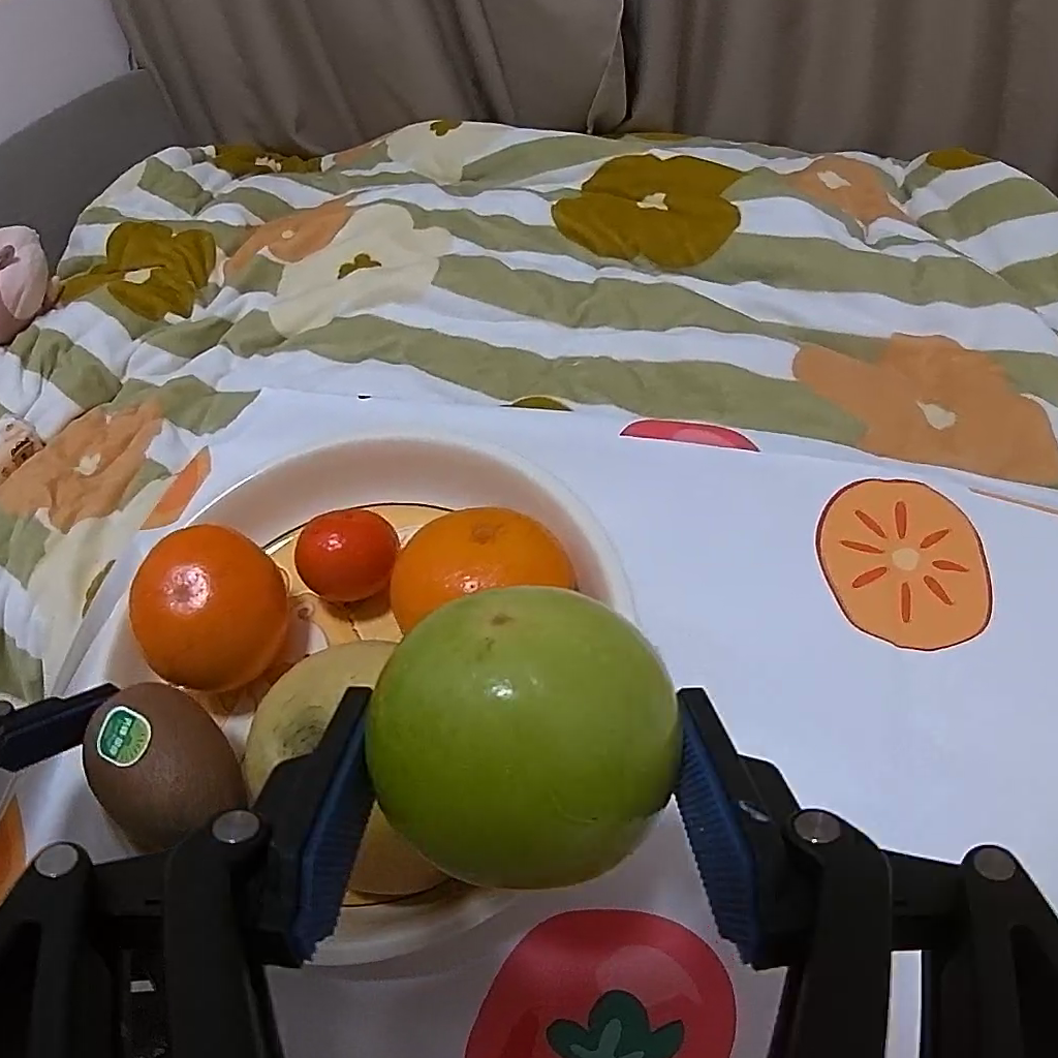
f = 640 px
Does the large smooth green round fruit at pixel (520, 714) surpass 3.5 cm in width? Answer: yes
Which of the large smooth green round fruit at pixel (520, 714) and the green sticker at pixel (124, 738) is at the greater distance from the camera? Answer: the green sticker
